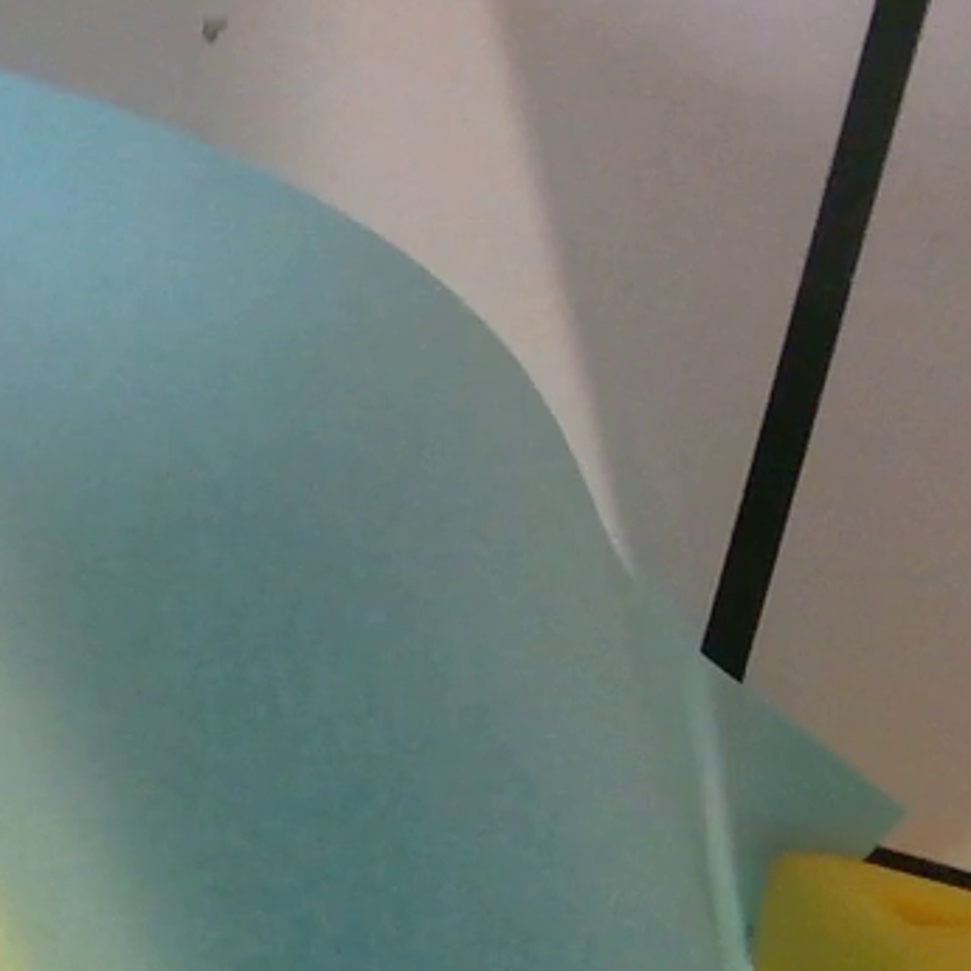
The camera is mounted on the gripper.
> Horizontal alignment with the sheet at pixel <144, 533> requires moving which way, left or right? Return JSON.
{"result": "left"}
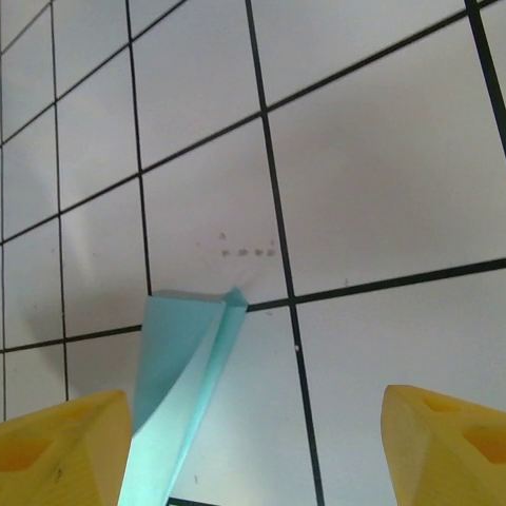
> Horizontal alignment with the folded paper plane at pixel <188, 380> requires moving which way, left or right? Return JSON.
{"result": "left"}
